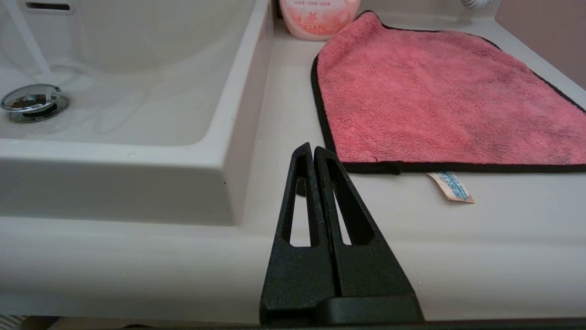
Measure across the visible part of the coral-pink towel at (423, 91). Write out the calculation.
Physical size ≈ 27.9 cm
Edge pixels: (314, 92), (560, 91)
Size in the image = √((560 - 314)² + (92 - 91)²) = 246 px
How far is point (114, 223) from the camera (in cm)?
18.8
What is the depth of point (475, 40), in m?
0.407
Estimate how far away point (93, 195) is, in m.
0.174
